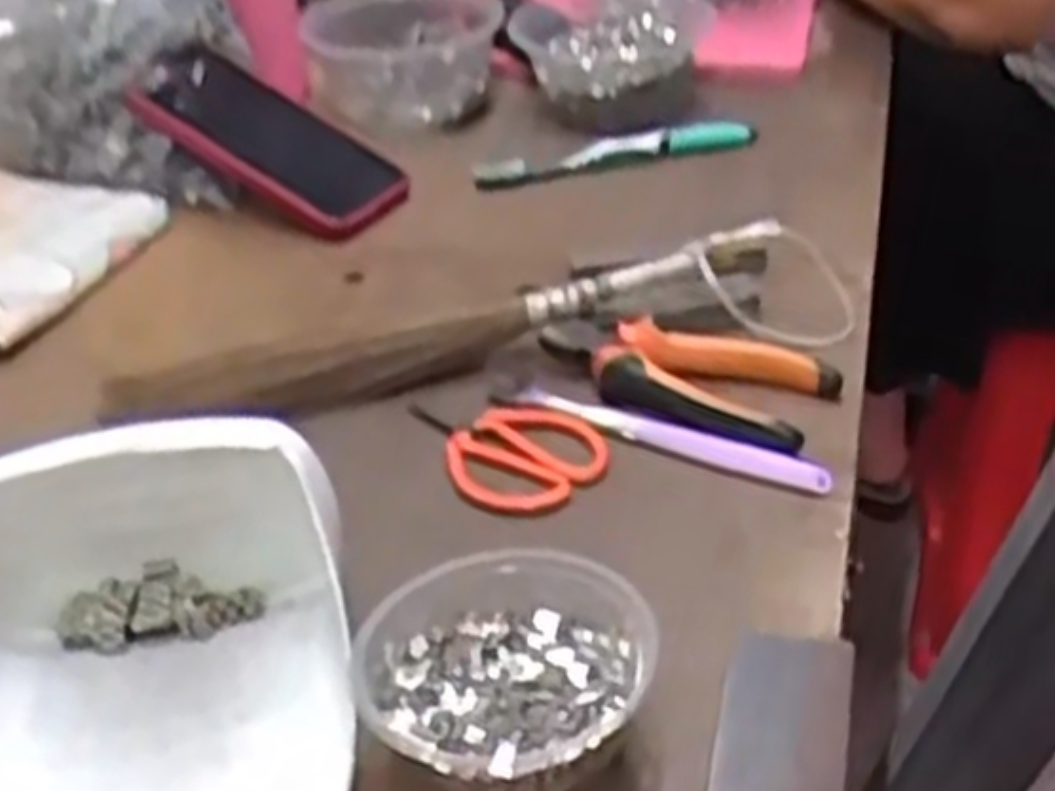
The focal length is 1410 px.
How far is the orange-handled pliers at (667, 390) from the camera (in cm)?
69.9
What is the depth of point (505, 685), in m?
0.491
